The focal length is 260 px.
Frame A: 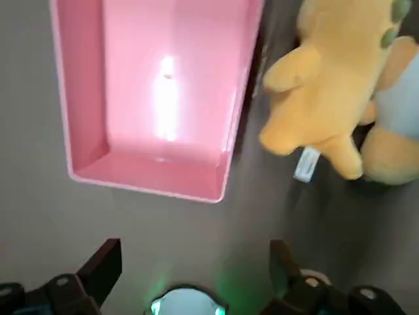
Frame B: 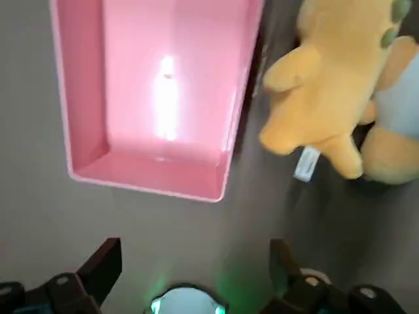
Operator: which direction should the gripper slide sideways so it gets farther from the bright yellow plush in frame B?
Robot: Left
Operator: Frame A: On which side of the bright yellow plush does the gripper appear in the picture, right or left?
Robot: Left
